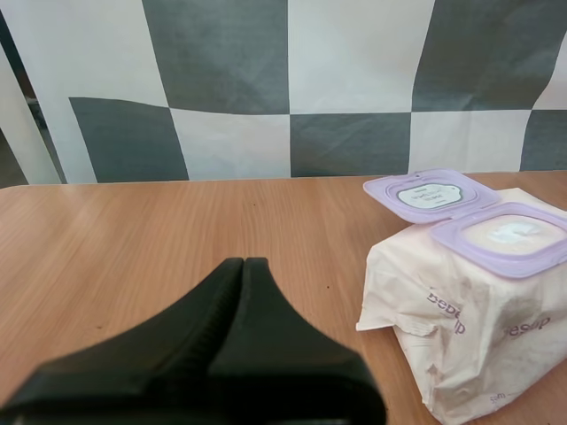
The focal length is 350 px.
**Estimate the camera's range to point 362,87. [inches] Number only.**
16.4

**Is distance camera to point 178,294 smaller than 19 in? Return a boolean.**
True

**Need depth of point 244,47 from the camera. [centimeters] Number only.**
38.9

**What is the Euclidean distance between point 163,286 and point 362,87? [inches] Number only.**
12.4

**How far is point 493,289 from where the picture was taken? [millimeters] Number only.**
203

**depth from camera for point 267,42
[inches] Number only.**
15.3

